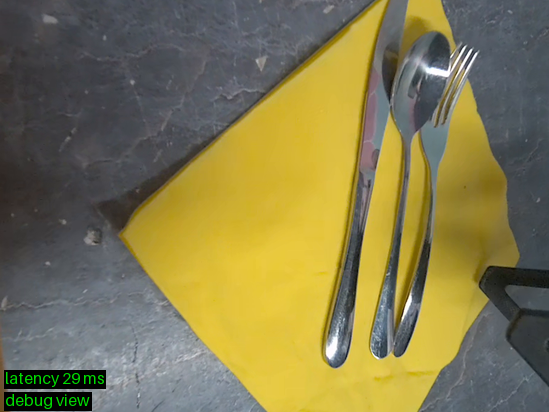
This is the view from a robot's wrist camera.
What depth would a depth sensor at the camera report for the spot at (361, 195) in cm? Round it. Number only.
21
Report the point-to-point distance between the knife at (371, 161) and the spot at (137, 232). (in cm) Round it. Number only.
12
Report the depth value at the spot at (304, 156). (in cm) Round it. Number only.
19
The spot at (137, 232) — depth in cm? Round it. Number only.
15
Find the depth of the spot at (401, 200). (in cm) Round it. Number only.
22
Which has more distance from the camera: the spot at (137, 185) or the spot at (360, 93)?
spot at (360, 93)
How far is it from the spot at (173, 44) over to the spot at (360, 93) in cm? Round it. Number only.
9
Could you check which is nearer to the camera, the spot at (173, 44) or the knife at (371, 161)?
spot at (173, 44)
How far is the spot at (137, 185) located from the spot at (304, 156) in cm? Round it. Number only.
7
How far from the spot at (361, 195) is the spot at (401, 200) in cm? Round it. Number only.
3
